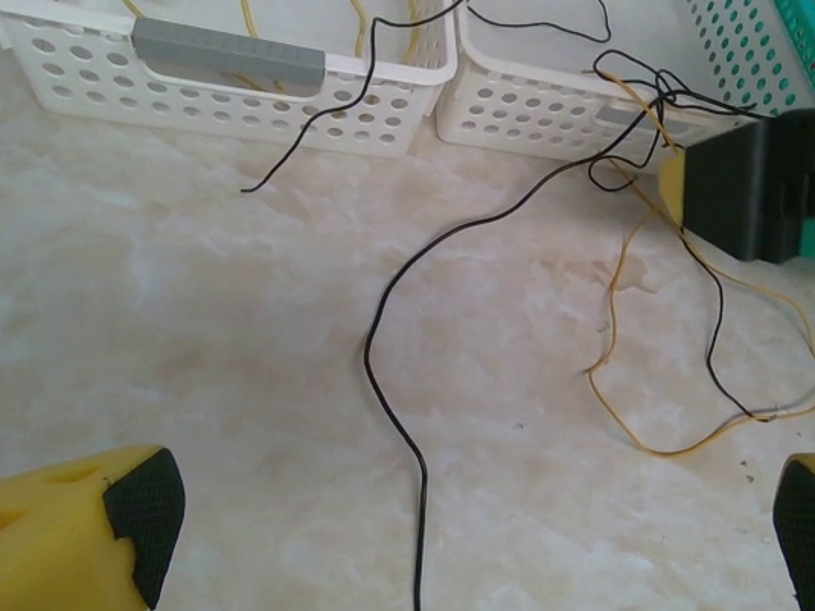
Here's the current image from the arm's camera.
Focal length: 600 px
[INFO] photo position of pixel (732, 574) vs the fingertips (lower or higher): lower
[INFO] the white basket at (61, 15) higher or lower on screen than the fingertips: higher
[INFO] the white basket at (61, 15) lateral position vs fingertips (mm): 169 left
